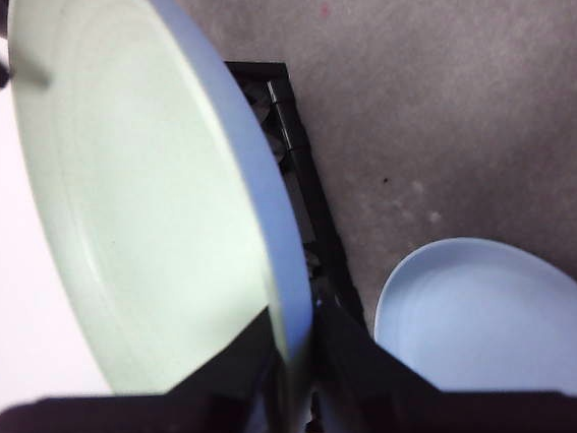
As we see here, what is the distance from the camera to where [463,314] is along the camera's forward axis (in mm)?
320

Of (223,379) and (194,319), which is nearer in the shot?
(223,379)

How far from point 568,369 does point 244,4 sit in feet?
1.479

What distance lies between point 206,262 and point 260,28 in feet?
1.255

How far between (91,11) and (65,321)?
64.1cm

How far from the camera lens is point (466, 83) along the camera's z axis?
29.4cm

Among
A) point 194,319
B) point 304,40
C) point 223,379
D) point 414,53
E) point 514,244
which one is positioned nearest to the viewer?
point 223,379

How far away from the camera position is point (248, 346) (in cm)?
9.6

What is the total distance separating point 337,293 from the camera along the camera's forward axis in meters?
0.415

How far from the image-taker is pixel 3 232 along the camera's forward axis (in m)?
0.694

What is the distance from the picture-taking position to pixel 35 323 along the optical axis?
0.684 m

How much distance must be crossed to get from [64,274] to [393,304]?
0.231m

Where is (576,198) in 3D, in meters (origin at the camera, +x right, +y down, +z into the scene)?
(0.158, -0.010, 0.250)

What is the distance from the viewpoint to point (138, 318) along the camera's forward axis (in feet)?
0.747

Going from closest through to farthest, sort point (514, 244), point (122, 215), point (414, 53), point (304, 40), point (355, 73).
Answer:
point (122, 215) → point (514, 244) → point (414, 53) → point (355, 73) → point (304, 40)

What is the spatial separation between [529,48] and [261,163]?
0.229 metres

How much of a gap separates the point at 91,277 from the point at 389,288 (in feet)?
0.697

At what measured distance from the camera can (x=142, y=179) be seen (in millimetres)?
186

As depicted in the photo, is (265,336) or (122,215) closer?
(265,336)

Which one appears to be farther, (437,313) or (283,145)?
(283,145)

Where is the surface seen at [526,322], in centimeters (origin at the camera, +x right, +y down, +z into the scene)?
(14.6, 6.5, 28.1)

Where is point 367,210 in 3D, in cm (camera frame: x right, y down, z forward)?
(6.8, -0.5, 39.3)

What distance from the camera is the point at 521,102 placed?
0.874 feet
